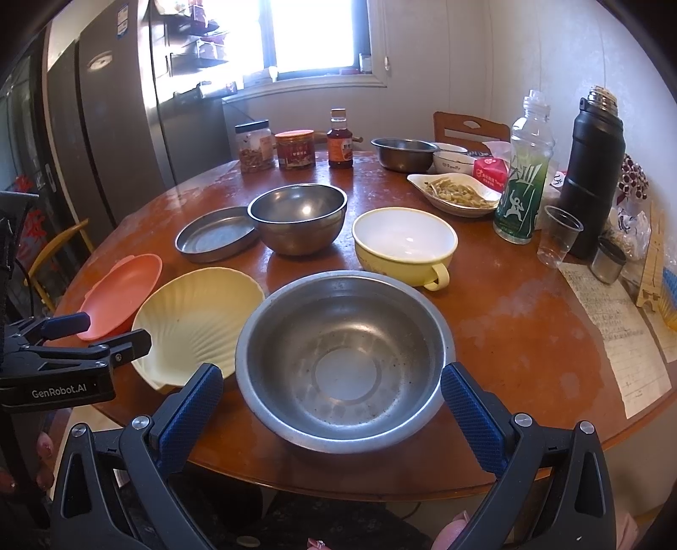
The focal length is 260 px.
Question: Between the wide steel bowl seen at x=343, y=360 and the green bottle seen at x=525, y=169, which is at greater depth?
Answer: the green bottle

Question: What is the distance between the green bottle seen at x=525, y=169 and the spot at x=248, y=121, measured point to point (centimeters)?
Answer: 147.7 centimeters

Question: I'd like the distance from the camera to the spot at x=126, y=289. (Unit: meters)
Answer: 0.289 meters

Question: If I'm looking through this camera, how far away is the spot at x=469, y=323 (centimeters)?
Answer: 22.4 centimeters

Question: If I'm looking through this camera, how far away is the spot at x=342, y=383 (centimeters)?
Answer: 18.9 centimeters

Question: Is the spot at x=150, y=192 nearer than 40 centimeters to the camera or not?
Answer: nope

